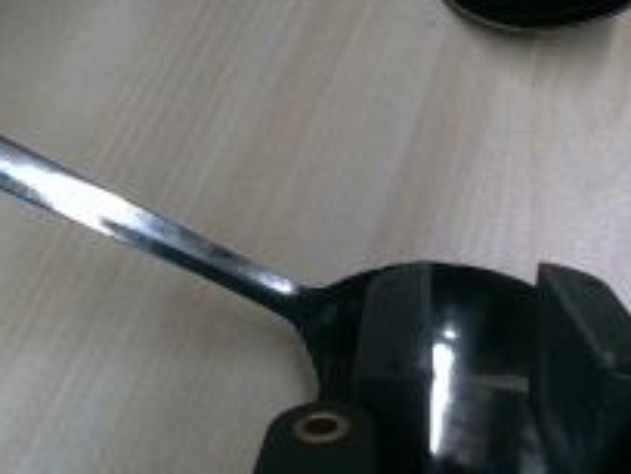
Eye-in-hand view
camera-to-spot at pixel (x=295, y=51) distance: 0.144 m
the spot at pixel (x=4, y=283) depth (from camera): 0.126 m
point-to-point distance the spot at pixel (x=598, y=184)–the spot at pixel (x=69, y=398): 0.103 m
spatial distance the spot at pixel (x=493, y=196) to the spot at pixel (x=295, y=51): 0.052 m
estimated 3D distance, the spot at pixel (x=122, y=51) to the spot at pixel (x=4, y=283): 0.052 m
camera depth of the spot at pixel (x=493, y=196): 0.127 m
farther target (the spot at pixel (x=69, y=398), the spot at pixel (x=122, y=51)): The spot at pixel (x=122, y=51)
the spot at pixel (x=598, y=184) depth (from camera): 0.126 m
